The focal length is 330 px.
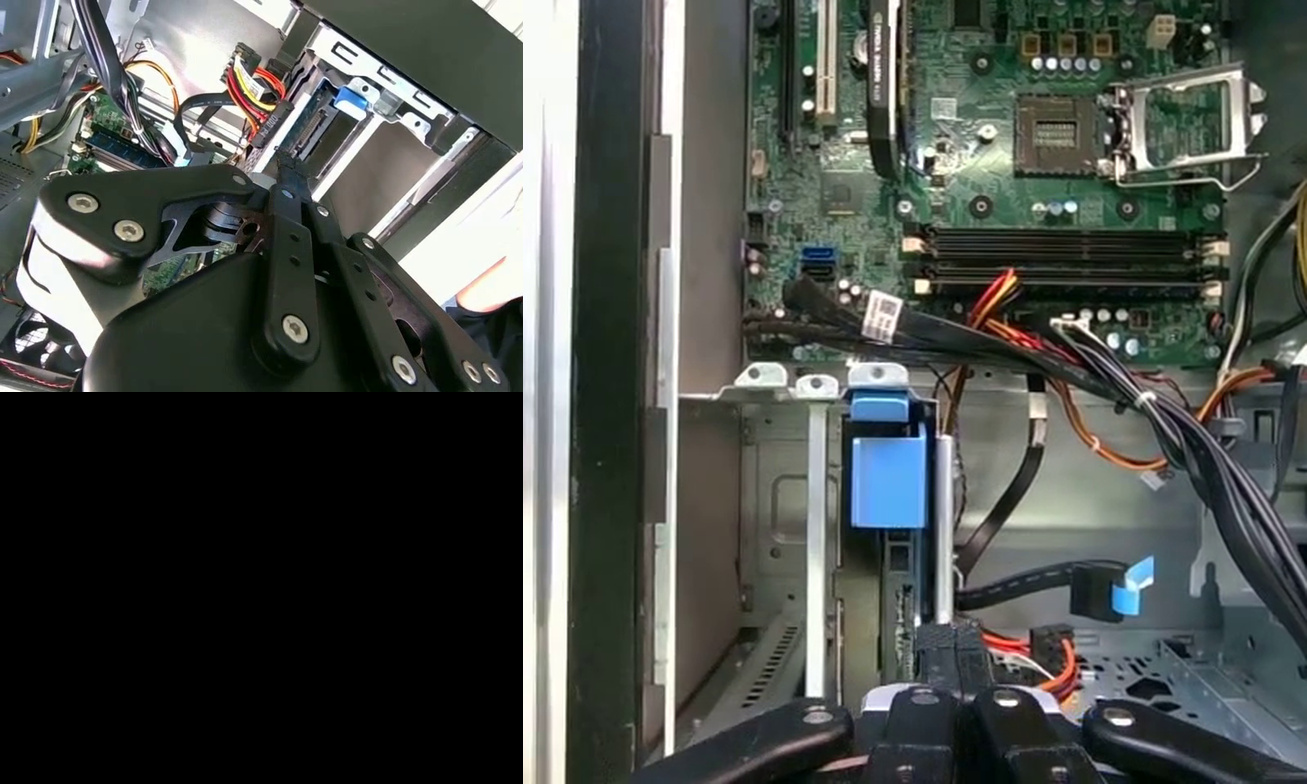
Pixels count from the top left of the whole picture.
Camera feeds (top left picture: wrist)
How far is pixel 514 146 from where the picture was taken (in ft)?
0.52

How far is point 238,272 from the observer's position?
0.262 ft

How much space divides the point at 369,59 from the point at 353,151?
2.13 inches

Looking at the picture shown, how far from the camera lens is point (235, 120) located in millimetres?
334

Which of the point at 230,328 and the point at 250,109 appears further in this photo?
the point at 250,109

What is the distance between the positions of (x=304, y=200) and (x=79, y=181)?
0.269 feet

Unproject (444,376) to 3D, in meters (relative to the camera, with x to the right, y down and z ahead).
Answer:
(0.046, 0.045, 0.079)

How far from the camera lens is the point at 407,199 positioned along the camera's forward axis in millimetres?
185

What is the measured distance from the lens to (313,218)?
0.390ft

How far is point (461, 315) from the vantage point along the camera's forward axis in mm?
498

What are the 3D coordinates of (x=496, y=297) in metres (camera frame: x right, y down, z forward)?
(0.350, 0.153, 0.475)

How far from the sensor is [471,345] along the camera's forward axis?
0.09 m

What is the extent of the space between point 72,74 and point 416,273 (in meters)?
0.45

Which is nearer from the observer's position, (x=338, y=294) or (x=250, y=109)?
(x=338, y=294)

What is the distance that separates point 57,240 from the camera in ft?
0.22

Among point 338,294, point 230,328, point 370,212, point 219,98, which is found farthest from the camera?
point 370,212

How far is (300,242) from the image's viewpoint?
9.1 cm

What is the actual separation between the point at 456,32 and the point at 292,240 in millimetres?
117

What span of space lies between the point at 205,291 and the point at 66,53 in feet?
0.78

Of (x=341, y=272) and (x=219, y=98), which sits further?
(x=219, y=98)

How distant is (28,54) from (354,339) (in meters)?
0.32

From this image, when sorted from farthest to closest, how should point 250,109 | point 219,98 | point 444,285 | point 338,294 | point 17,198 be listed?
point 444,285 > point 17,198 > point 219,98 > point 250,109 > point 338,294

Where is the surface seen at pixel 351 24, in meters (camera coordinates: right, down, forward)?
(0.038, -0.070, 0.133)
